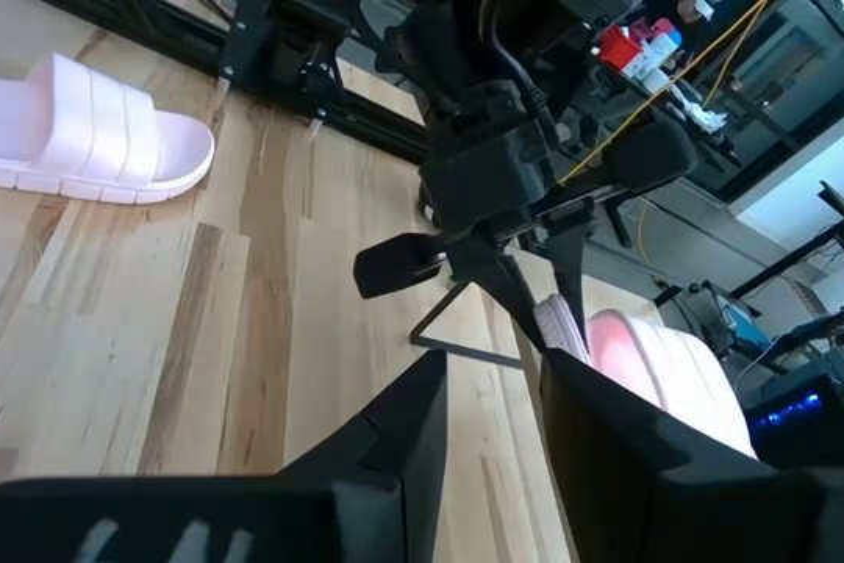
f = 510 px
The pink slide at 63,133 is positioned to the gripper's left.
The forward distance from the fingertips along the gripper's axis to the pink slide at 63,133 is 0.261 m.
According to the wrist camera, the pink slide at 63,133 sits relative to the claw's center line at 0.030 m up.
